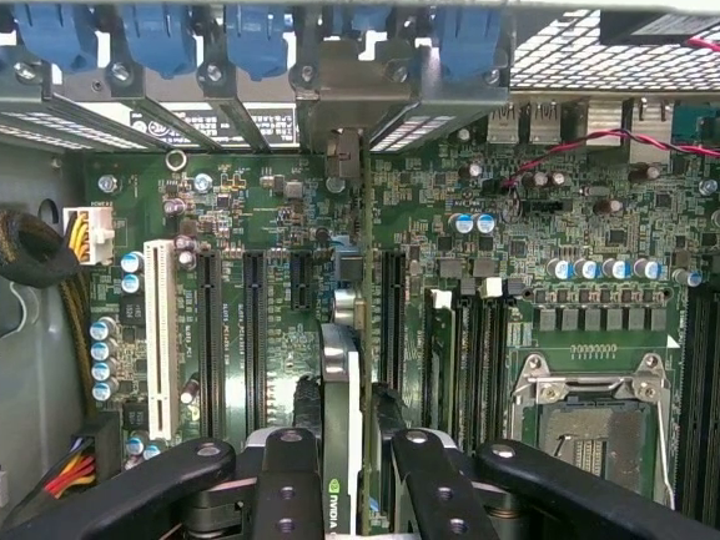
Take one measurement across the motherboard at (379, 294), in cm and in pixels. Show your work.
Real size ≈ 27.6 cm
Opposite edges: (91, 274), (689, 317)
Apparent size = √((689 - 91)² + (317 - 274)²) = 600 px
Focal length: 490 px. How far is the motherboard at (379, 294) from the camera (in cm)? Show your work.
Depth = focal length × real size / apparent size = 490 × 27.6 / 600 = 22.5 cm
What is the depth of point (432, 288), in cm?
22.2
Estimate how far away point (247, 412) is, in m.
0.225
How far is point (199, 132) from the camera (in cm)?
16.9
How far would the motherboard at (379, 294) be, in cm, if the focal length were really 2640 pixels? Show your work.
Depth = focal length × real size / apparent size = 2640 × 27.6 / 600 = 121.4 cm
